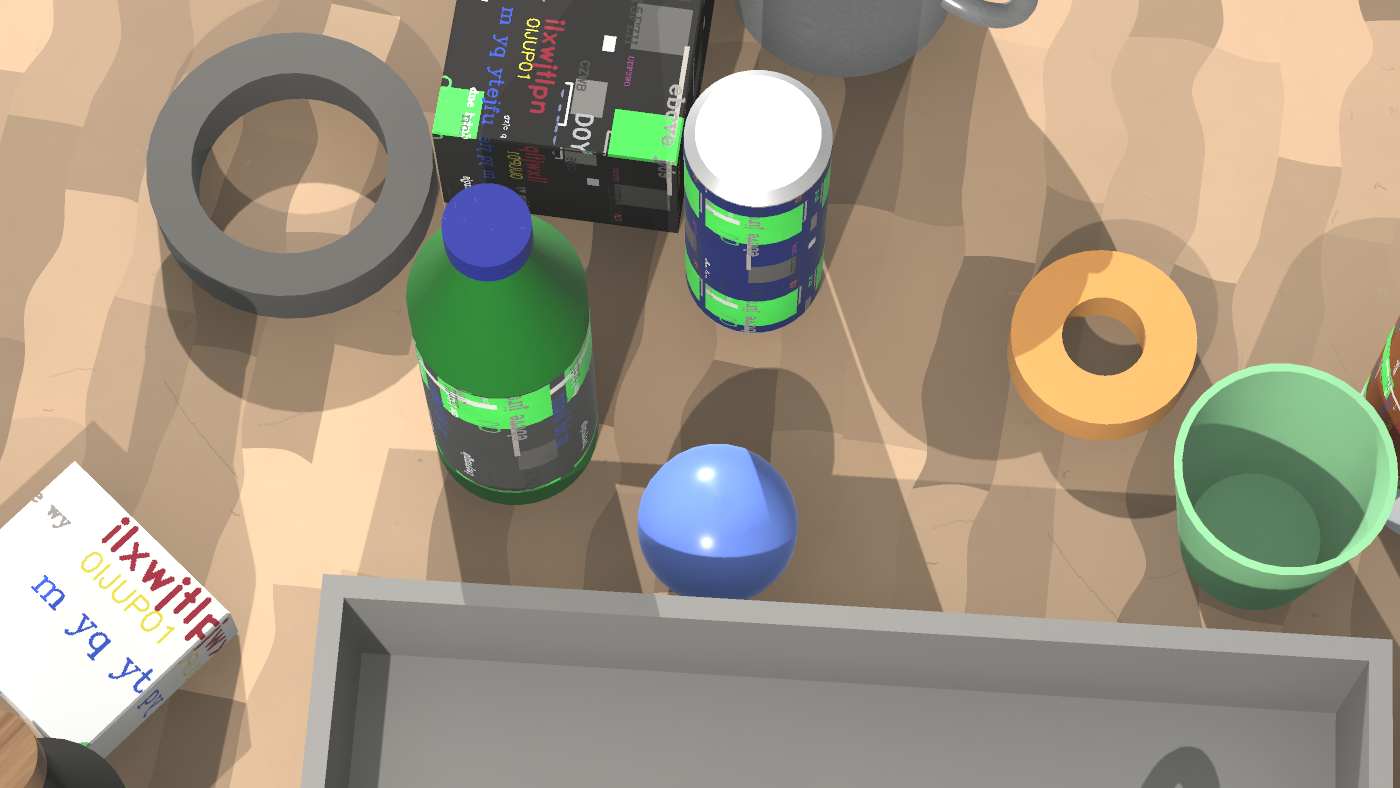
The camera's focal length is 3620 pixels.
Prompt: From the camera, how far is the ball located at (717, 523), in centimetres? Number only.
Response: 131

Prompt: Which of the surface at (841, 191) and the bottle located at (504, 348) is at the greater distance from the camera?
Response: surface at (841, 191)

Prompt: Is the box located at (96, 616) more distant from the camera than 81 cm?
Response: Yes.

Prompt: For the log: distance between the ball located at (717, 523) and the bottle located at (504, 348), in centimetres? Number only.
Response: 12

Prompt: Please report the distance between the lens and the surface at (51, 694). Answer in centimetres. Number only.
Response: 133

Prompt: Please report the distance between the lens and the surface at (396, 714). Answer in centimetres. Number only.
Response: 135

